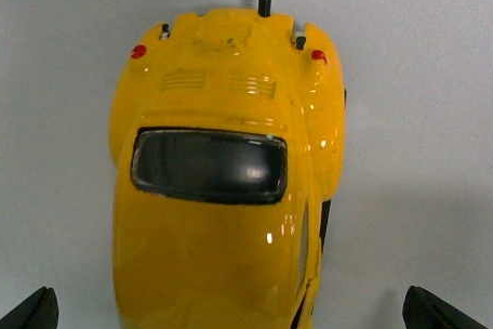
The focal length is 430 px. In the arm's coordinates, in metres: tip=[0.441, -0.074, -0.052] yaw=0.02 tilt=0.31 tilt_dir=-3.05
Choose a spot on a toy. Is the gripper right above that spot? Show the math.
Toy: pixel (226, 115)
Where the gripper would land: (222, 290)
Error right in the picture ≈ 0.000 m
Error up in the picture ≈ 0.047 m
Picture right, in the arm's axes = (cos(yaw), sin(yaw)) = (cos(0.02), sin(0.02)) = (1.000, 0.020)
Picture up, in the arm's axes = (-sin(yaw), cos(yaw)) = (-0.020, 1.000)
Move = error right × picture right + error up × picture up = 0.000 × (1.000, 0.020) + 0.047 × (-0.020, 1.000) = (-0.001, 0.047) m
Goal = tip + move = (0.441, -0.074) + (-0.001, 0.047) = (0.440, -0.027) m
Distance to move = √((-0.001)² + 0.047²) = 0.047 m
Lined up (within 0.02 m)? 0.047 ≥ 0.02, so no
